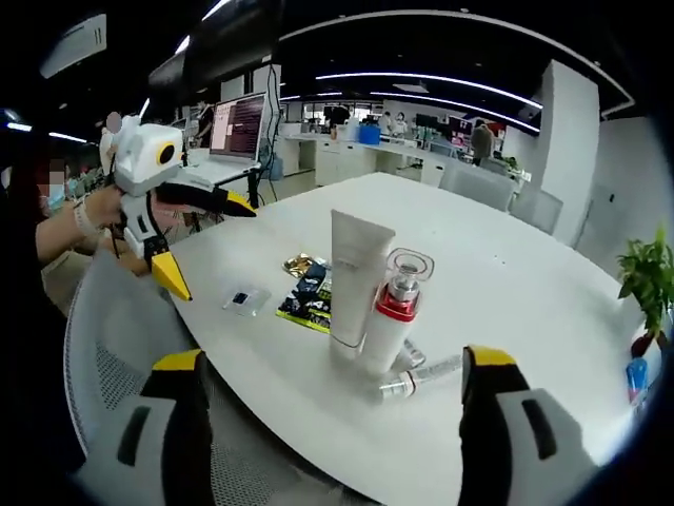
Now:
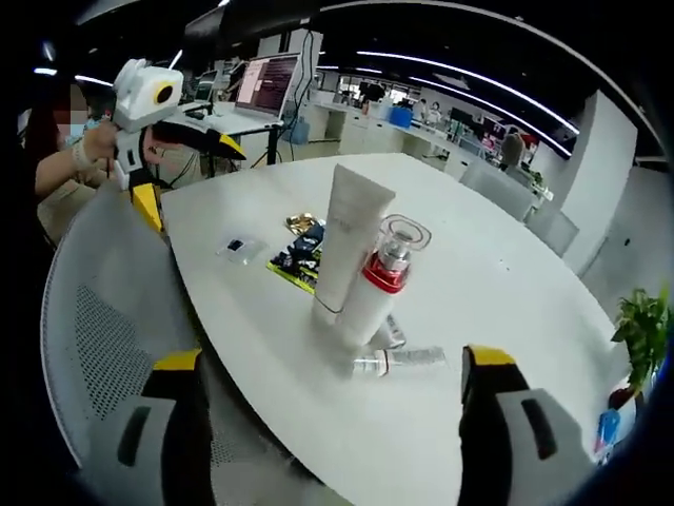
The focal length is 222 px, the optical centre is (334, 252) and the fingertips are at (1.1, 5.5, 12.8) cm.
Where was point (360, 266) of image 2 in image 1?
[372, 302]
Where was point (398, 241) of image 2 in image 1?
[405, 275]
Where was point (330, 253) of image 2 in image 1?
[339, 294]
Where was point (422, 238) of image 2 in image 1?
[427, 268]
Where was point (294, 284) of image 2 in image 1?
[306, 326]
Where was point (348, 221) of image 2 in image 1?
[353, 262]
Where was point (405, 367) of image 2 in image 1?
[429, 382]
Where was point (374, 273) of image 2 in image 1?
[386, 306]
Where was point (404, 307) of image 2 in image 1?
[418, 327]
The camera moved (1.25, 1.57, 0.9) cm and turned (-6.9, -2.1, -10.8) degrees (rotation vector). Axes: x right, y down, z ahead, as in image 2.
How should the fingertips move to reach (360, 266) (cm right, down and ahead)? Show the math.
In image 1: (372, 302)
Lens distortion: too large to triangulate
Depth ≈ 19.5 cm
Right of the camera = (x - centre x) * depth / focal length = (360 - 334) * 19.5 / 222 = 2.3 cm
Down from the camera = (y - centre y) * depth / focal length = (266 - 252) * 19.5 / 222 = 1.2 cm
From the fingertips = (right, down, depth) - fingertips = (2.3, 1.2, 19.5) - (1.1, 5.5, 12.8) = (1.2, -4.3, 6.7) cm
Between the fingers? no
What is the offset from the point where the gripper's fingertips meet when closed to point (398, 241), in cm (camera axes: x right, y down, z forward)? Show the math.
In image 1: (405, 275)
Lens distortion: small
Corrected for the turn = (405, 275) rotated by (6.9, 2.1, 10.8) degrees = (410, 262)
Parallax in y = 262 - 241 = 21 px
Pixels from centre = 262 - 252 = 10 px
Depth = (focal length * move down - pixels from centre * move ahead) / parallax = (222 * 1.57 - 10 * 0.9) / 21 = (348.54 - 9) / 21 = 339.54 / 21 = 16.2 cm
Right of the camera = (x - centre x) * depth / focal length = (398 - 334) * 16.2 / 222 = 4.7 cm
Down from the camera = (y - centre y) * depth / focal length = (241 - 252) * 16.2 / 222 = -0.8 cm
From the fingertips = (right, down, depth) - fingertips = (4.7, -0.8, 16.2) - (1.1, 5.5, 12.8) = (3.6, -6.3, 3.4) cm
Between the fingers? no
